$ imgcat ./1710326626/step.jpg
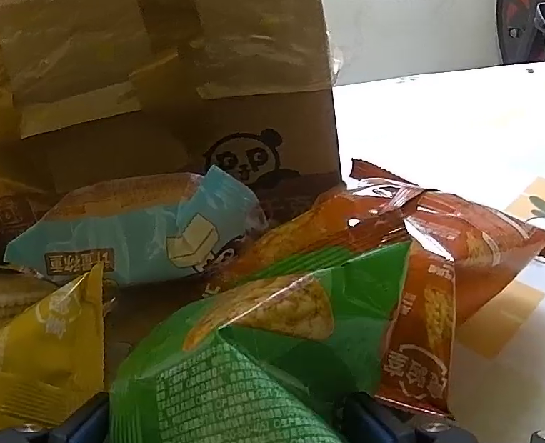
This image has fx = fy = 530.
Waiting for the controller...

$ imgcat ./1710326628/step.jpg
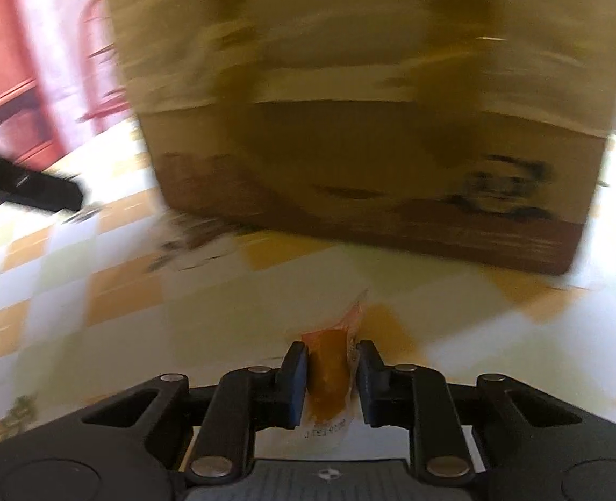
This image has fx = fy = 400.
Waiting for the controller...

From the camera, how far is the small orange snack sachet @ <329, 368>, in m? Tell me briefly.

0.122 meters or so.

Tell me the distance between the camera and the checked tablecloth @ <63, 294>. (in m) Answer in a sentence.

It's about 0.242 meters away.

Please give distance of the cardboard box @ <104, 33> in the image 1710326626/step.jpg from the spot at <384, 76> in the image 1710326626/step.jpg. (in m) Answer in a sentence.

That's roughly 1.568 meters.

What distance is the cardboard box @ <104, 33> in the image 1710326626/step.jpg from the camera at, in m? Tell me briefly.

0.250 meters.

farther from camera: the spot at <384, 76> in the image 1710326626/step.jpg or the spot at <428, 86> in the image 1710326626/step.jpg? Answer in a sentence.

That's the spot at <384, 76> in the image 1710326626/step.jpg.

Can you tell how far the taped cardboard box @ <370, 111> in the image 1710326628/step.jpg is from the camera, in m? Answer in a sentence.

It's 0.174 meters away.

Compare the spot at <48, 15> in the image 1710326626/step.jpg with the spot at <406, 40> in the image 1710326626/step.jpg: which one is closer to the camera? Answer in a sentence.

The spot at <48, 15> in the image 1710326626/step.jpg is closer.

